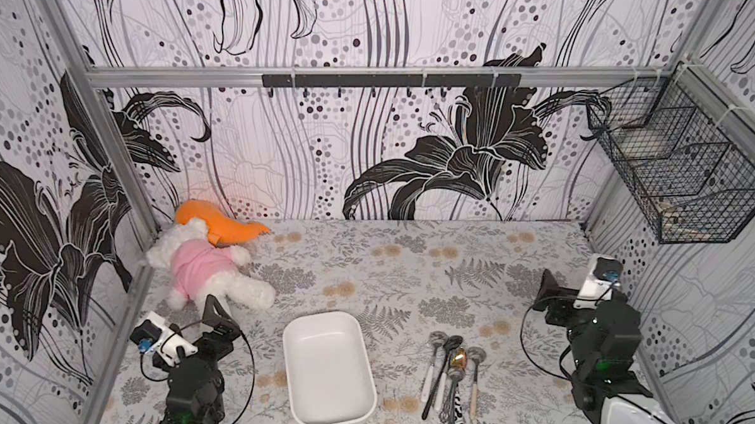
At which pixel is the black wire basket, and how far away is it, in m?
(689, 162), 0.900 m
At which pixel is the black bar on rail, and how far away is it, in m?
(288, 80), 0.927 m
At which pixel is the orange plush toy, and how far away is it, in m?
(221, 227), 1.174 m
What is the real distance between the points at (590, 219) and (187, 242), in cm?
104.3
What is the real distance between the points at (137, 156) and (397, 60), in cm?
64.2
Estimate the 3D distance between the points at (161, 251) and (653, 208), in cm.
98.9
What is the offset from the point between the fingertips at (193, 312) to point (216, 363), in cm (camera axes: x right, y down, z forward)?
5.6, 7.8, -5.7
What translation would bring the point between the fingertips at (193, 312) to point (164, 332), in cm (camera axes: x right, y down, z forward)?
-0.4, 1.8, -12.1
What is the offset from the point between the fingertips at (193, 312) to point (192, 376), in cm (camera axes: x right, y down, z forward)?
6.1, 6.8, -18.8
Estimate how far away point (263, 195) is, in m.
1.195
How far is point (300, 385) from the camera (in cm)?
94.1
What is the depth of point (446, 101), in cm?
101.3
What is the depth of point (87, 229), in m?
0.983
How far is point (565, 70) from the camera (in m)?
0.950
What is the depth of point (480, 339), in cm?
101.3
